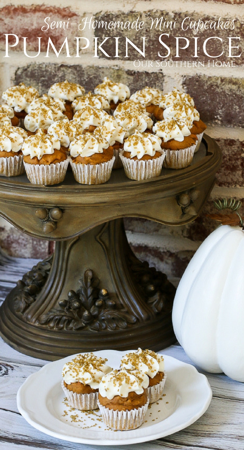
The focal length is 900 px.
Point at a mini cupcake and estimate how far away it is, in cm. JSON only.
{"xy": [83, 380], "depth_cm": 87.9}
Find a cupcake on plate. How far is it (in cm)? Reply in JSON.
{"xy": [123, 399], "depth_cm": 84.5}
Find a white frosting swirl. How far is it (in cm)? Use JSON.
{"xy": [122, 383], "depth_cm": 84.7}
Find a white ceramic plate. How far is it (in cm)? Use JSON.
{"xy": [91, 425], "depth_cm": 87.4}
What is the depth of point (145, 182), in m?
0.921
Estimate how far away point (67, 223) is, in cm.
91.5
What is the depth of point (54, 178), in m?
0.919
